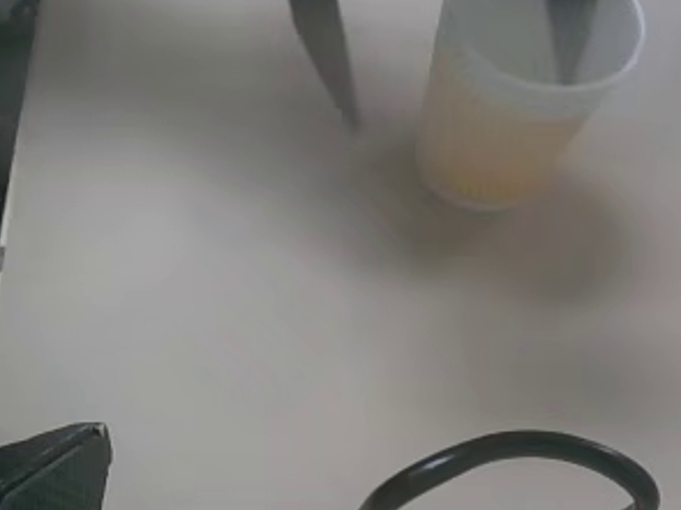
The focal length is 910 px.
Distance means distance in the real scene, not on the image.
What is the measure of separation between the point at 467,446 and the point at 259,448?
0.131 metres

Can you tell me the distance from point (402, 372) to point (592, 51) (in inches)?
5.26

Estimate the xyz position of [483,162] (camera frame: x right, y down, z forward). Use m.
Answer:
(0.054, -0.034, 0.350)

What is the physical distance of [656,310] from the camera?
369 mm

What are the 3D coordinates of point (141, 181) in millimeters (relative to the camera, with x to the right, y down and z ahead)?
(-78, -28, 365)

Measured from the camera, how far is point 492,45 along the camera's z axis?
35.4 cm

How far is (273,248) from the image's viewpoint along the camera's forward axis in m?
0.358

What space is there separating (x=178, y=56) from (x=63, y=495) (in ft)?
1.097

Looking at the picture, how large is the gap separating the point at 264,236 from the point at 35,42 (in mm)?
134

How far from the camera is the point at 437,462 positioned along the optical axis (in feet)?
0.643

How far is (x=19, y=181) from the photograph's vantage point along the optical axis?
358 mm

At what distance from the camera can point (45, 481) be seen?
8.1 cm

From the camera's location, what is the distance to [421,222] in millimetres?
374

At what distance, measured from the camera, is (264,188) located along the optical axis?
14.64 inches

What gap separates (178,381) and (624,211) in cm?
20.2

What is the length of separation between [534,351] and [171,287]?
140 mm

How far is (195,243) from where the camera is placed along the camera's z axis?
0.354 meters

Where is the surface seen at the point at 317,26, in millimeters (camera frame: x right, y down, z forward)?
(-8, -74, 311)
